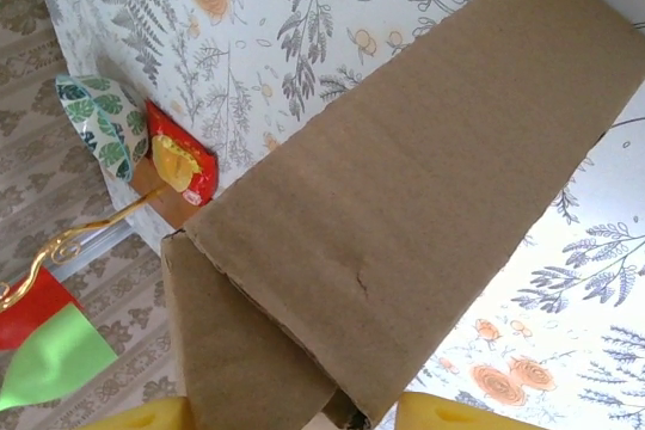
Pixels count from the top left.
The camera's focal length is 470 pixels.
<question>To blur out the red packet @ (x=184, y=164) for privacy, which half of the image should I blur, right or left?</question>
<answer>left</answer>
<question>Which way should a virtual pan shift the view, left or right, so that the patterned bowl @ (x=108, y=116) drifts toward the edge?</question>
<answer>right</answer>
